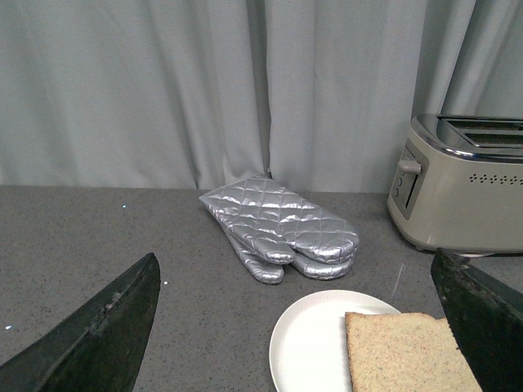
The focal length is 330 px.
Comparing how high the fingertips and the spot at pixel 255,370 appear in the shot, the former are higher.
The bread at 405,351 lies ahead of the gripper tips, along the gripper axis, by 15.2 centimetres.
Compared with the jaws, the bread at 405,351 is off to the right.
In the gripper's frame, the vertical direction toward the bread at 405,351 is down.
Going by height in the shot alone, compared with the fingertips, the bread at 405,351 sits lower.
